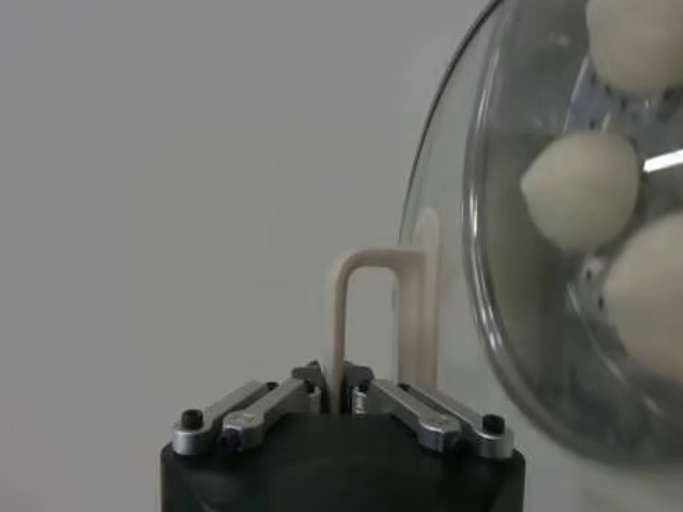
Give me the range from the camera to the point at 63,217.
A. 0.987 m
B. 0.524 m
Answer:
B
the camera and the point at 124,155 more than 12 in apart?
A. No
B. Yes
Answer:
B
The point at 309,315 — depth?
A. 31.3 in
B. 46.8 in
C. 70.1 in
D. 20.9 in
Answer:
D
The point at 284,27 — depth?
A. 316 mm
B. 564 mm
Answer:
B
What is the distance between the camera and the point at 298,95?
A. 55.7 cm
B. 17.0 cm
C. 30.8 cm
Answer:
A
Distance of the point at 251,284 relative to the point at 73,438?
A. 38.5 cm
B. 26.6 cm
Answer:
B
